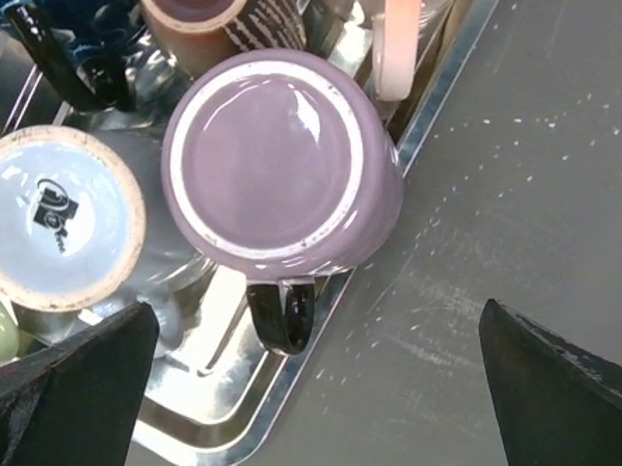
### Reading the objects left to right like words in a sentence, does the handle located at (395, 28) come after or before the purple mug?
after

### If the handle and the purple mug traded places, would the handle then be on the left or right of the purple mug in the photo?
left

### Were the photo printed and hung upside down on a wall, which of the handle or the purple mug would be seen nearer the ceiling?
the purple mug

